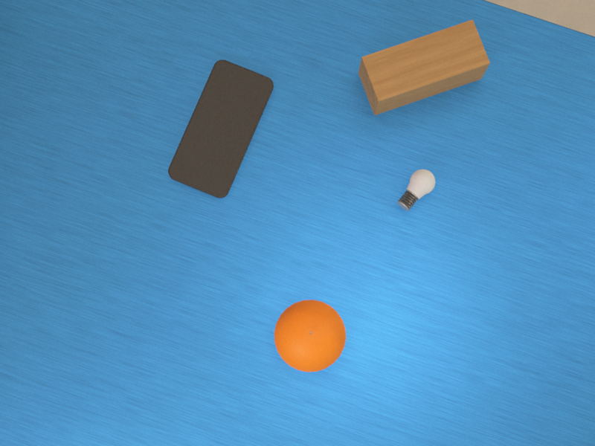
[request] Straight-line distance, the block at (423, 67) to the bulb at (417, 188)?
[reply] 0.13 m
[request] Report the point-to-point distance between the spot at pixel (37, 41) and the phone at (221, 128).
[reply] 0.23 m
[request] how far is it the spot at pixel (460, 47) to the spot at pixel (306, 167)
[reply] 0.21 m
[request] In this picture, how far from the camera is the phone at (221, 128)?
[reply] 1.27 m
